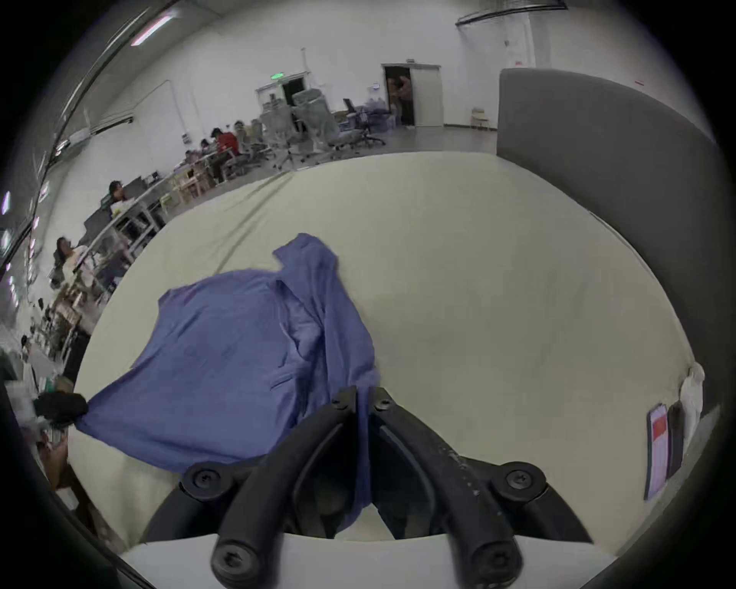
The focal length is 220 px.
Q1. Camera-to-point at (501, 361) range?
A) 235 mm B) 486 mm
A1. A

Q2. State how much farther from the camera the point at (386, 109) is than the point at (467, 328).
A) 3808 mm B) 6247 mm
A2. A

Q3. Let me know the depth of the point at (227, 180).
A) 6321 mm B) 3674 mm
A3. B

Q4. Estimate the camera's range to the point at (380, 351).
A) 1364 mm B) 467 mm C) 273 mm D) 798 mm
A4. C

Q5. What is the distance between the camera and the point at (409, 385)?
A) 238 mm B) 511 mm C) 1097 mm
A5. A

Q6. How far into the scene is the point at (292, 166), counting from the camera?
A) 3073 mm B) 6640 mm
A6. A

